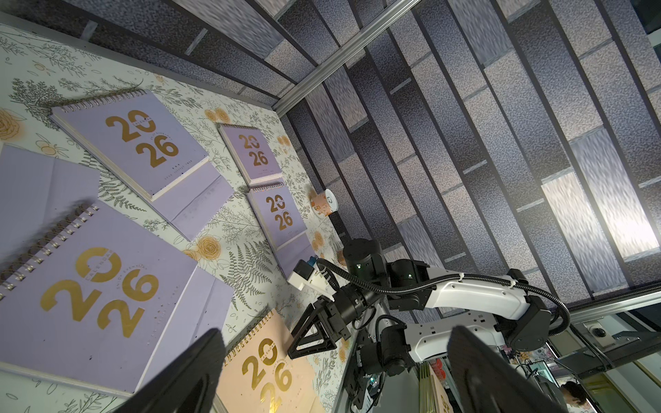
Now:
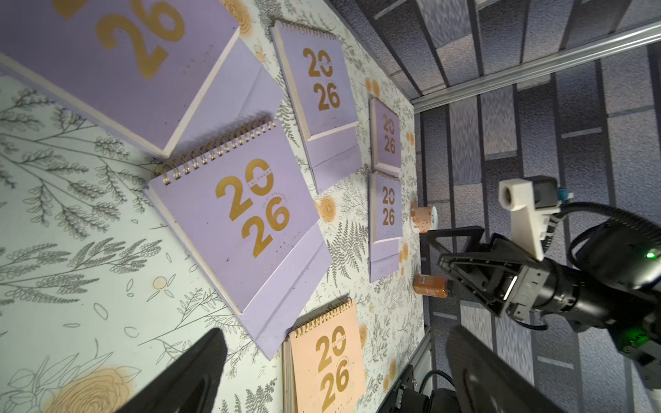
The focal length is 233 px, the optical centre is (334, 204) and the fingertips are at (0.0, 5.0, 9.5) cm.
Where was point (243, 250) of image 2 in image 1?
[108, 338]
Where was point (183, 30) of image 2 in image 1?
out of view
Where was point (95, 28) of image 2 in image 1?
out of view
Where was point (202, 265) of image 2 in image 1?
[61, 380]
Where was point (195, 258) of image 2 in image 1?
[48, 379]
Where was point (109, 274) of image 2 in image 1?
out of view
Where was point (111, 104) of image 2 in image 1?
out of view
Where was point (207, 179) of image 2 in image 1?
[24, 300]
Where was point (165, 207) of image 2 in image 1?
out of view
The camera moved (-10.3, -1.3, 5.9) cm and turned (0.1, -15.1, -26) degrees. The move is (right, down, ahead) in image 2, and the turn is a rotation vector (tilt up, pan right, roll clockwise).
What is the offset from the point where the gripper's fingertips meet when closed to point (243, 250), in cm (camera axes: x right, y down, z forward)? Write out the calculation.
Match in image 1: (108, 338)
Lens distortion: small
Corrected for the turn = (108, 338) rotated by (-0.1, 15.1, 26) degrees = (177, 233)
Disparity in x = 177 - 243 = -66 px
Pixels from centre = 177 - 334 = -157 px
Depth = (focal length × move right - pixels from centre × move ahead) / disparity = (233 × (-10.3) - (-157) × 5.9) / (-66) = (-2399.9 - (-926.3)) / (-66) = -1473.6 / (-66) = 22.3 cm
Right of the camera ≈ -8.7 cm
Down from the camera ≈ 4.1 cm
From the fingertips = (right, down, depth) - fingertips = (-8.7, 4.1, 22.3) - (0.0, 5.0, 9.5) = (-8.7, -0.9, 12.8) cm
Between the fingers? no
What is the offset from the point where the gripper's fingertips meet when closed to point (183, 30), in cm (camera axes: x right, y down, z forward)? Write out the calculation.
Match in image 1: out of view, so can't triangulate
Depth ≈ 19.8 cm
Right of the camera ≈ -12.9 cm
Down from the camera ≈ -14.0 cm
From the fingertips = (right, down, depth) - fingertips = (-12.9, -14.0, 19.8) - (0.0, 5.0, 9.5) = (-12.9, -19.0, 10.3) cm
Between the fingers? no
